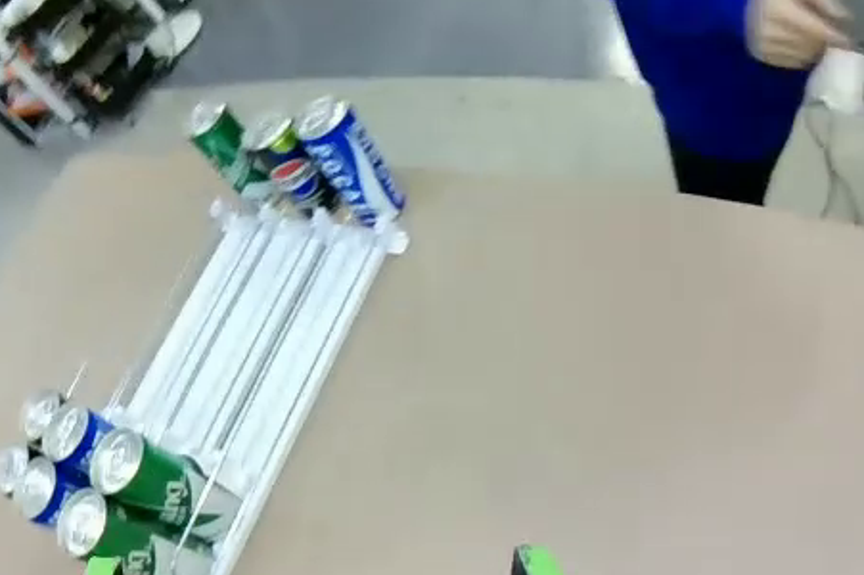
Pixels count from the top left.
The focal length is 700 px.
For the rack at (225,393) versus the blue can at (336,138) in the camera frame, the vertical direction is down.
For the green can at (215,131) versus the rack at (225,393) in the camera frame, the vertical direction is up.
